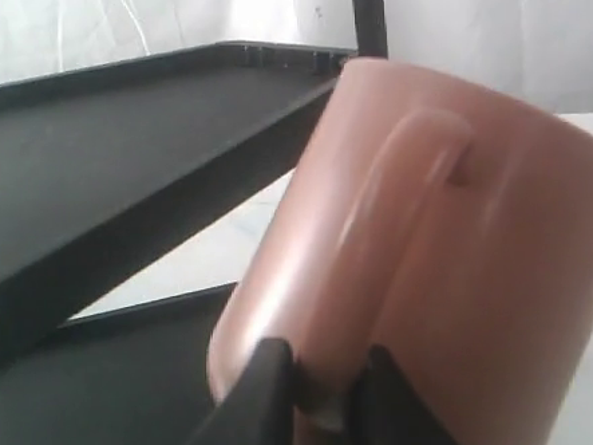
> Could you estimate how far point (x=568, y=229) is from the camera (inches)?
4.6 inches.
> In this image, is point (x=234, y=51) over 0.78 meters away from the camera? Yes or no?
No.
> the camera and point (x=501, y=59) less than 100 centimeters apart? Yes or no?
Yes.
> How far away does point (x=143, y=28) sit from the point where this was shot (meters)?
0.899 meters.
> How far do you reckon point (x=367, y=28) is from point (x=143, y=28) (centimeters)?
67.1 centimeters.
